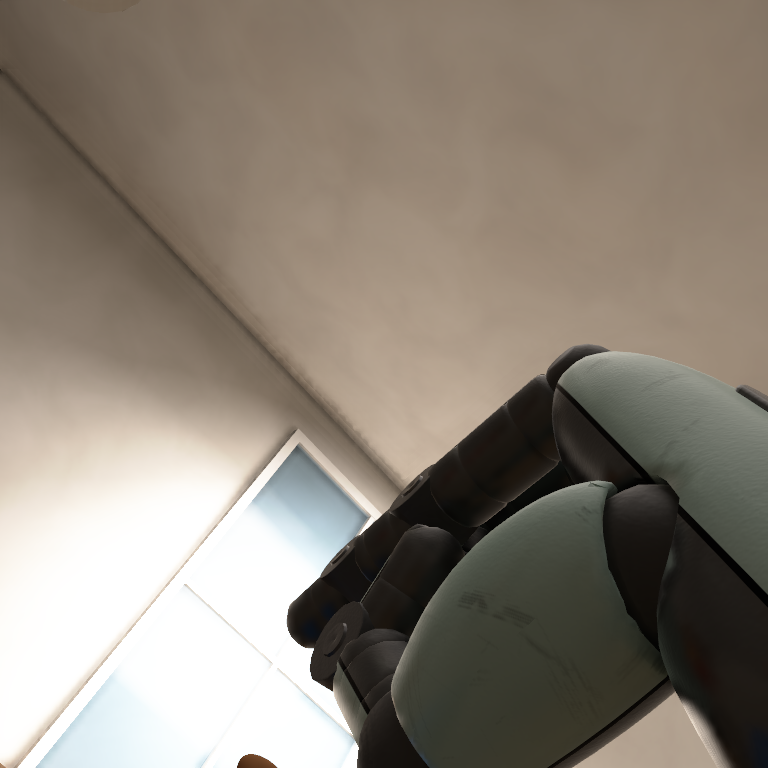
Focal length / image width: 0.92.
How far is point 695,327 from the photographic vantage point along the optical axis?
217.7cm

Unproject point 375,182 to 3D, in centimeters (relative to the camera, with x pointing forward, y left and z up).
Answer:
(242.4, 2.9, 68.5)

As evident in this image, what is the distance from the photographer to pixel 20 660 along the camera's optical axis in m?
2.453

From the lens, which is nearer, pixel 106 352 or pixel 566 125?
pixel 566 125

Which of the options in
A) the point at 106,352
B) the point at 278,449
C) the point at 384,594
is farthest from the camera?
the point at 278,449

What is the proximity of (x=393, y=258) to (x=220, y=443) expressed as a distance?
1157 mm

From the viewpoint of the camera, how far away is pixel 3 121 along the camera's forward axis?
2965mm

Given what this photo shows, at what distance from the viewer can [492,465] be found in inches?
4.93

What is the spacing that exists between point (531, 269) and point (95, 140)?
1948 mm

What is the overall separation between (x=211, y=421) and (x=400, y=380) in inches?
33.41

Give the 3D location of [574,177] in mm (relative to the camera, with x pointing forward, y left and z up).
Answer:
(2055, -549, 595)

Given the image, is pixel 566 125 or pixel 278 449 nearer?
pixel 566 125

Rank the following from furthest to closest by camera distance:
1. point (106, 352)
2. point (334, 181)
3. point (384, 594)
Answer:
1. point (106, 352)
2. point (334, 181)
3. point (384, 594)

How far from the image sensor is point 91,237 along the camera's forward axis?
3.044m

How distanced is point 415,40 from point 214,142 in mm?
980

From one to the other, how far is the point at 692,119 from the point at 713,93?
7.8 cm

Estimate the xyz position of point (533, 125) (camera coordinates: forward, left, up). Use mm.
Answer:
(2015, -423, 731)

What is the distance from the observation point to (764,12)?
158.0 centimetres

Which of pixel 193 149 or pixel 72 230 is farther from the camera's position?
pixel 72 230

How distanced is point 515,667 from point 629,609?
0.013 meters

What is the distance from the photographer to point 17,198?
9.536 feet

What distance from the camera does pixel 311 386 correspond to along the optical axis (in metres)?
3.412

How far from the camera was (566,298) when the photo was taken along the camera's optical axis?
2344mm
